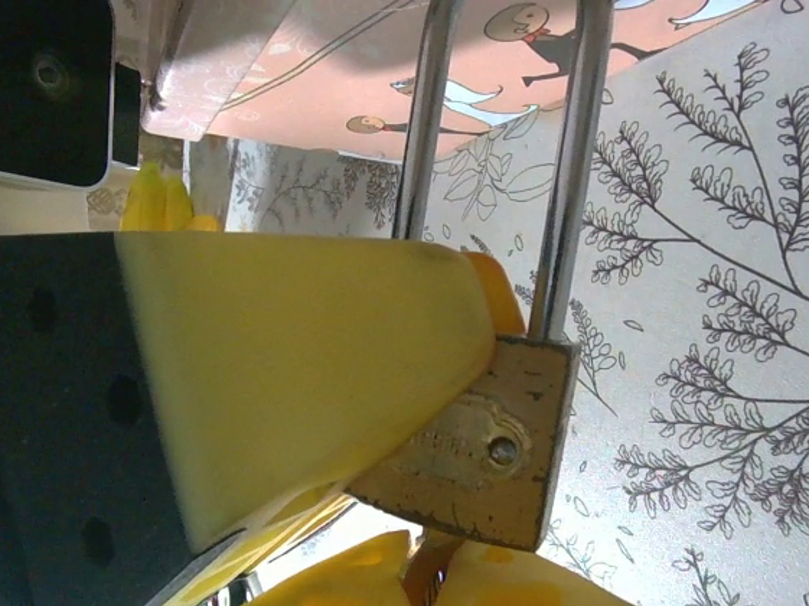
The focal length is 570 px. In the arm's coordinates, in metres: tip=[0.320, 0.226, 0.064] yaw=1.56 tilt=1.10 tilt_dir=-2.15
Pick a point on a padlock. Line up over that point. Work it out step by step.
Padlock: pixel (485, 450)
Spot straight below the gripper: (425, 560)
Error right in the picture ≈ 0.028 m
Error up in the picture ≈ 0.021 m
Picture right, in the arm's axes = (cos(yaw), sin(yaw)) = (cos(1.56), sin(1.56)) = (0.011, 1.000)
Picture up, in the arm's axes = (-sin(yaw), cos(yaw)) = (-1.000, 0.011)
Move = error right × picture right + error up × picture up = 0.028 × (0.011, 1.000) + 0.021 × (-1.000, 0.011) = (-0.021, 0.028) m
Target = tip + move = (0.320, 0.226) + (-0.021, 0.028) = (0.299, 0.254) m
Distance to move = √((-0.021)² + 0.028²) = 0.035 m
Lined up before the move (within 0.02 m)? 0.035 ≥ 0.02, so no
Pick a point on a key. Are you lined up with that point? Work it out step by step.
Key: pixel (423, 574)
Spot straight below the gripper: (425, 560)
Error right in the picture ≈ 0.015 m
Error up in the picture ≈ 0.003 m
Picture right, in the arm's axes = (cos(yaw), sin(yaw)) = (cos(1.56), sin(1.56)) = (0.011, 1.000)
Picture up, in the arm's axes = (-sin(yaw), cos(yaw)) = (-1.000, 0.011)
Move = error right × picture right + error up × picture up = 0.015 × (0.011, 1.000) + 0.003 × (-1.000, 0.011) = (-0.003, 0.015) m
Target = tip + move = (0.320, 0.226) + (-0.003, 0.015) = (0.317, 0.241) m
Distance to move = √((-0.003)² + 0.015²) = 0.015 m
Lined up (within 0.02 m)? 0.015 < 0.02, so yes
